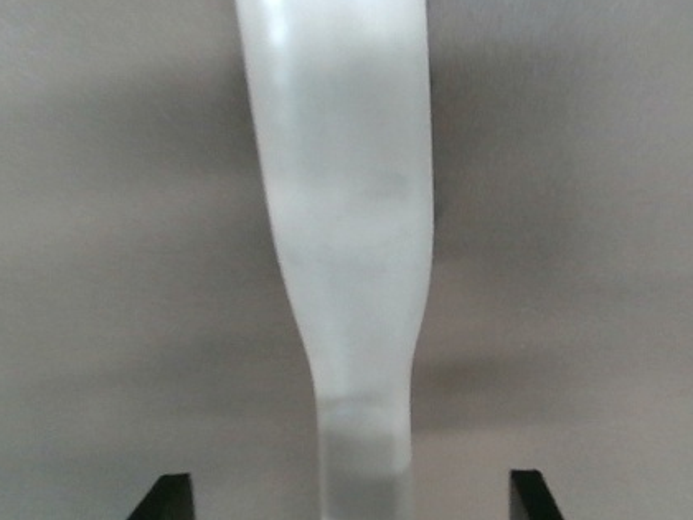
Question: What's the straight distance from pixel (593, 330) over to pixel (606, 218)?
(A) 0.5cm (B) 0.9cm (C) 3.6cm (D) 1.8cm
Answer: (C)

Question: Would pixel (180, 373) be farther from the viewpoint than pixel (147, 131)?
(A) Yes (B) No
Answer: (A)

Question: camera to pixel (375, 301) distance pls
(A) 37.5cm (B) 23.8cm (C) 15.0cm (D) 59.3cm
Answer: (C)

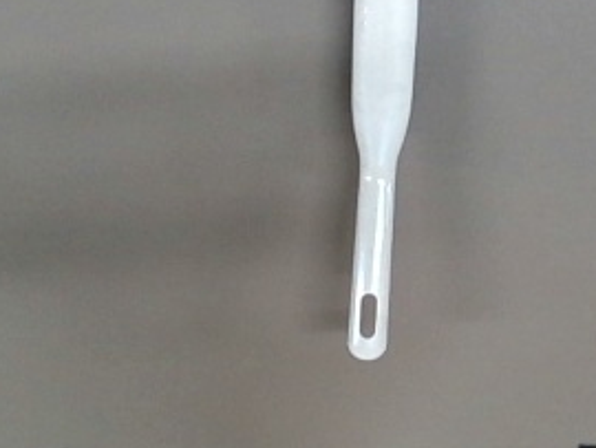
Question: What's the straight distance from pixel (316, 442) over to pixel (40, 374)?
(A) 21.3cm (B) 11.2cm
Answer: (A)

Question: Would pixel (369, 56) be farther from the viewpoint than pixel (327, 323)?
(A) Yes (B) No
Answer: (B)

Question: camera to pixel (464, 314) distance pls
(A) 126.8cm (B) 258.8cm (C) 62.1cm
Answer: (C)

